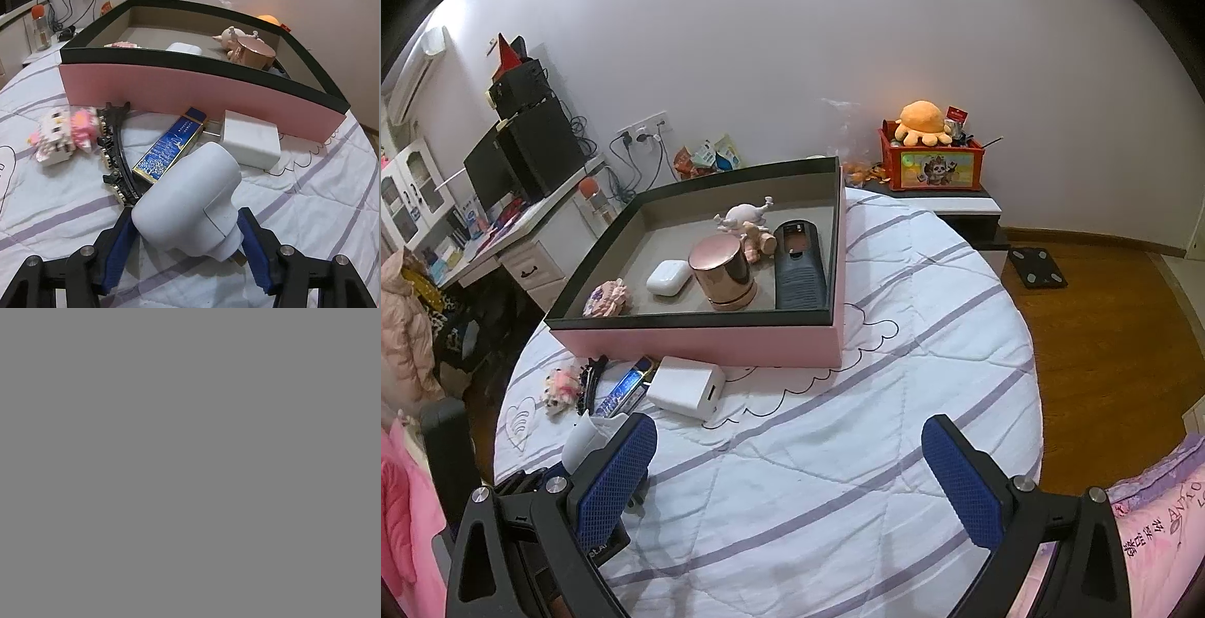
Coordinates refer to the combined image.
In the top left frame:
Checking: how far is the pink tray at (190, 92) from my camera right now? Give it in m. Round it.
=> Its depth is about 0.16 metres.
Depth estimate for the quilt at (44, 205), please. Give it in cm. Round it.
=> Looks like 11 centimetres.
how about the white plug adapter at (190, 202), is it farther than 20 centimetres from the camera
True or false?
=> False.
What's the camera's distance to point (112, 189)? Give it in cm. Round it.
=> Point (112, 189) sits about 12 centimetres away.
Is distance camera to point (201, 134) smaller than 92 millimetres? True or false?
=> False.
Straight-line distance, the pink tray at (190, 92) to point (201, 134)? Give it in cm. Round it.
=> Just about 4 centimetres.
